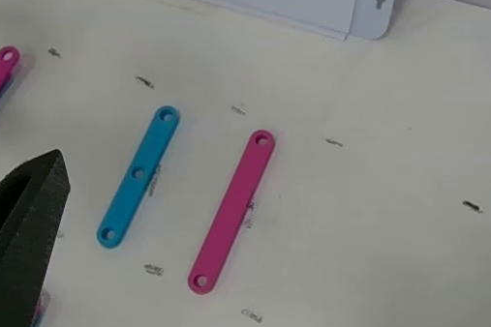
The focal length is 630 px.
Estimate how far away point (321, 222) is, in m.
0.439
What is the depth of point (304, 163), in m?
0.459
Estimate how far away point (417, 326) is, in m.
0.401
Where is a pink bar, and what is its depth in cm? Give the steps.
Position in the image: (224, 229)
Edge pixels: (196, 293), (266, 131)
Span in pixels = sqrt((266 - 196)^2 + (293 - 131)^2) = 176 px
Physical span ≈ 12.9 cm
Distance = focal length * physical span / span in pixels = 630 * 12.9 / 176 = 46.2 cm
